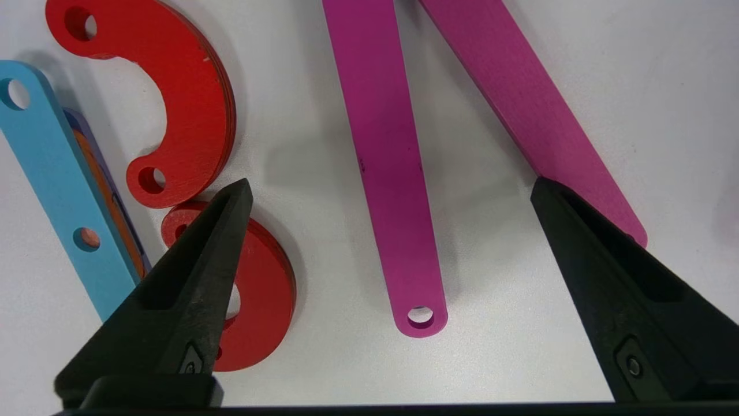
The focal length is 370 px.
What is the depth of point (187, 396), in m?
0.058
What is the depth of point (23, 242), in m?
0.147
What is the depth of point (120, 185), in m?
0.137
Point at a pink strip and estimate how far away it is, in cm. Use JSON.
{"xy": [360, 19], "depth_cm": 10.5}
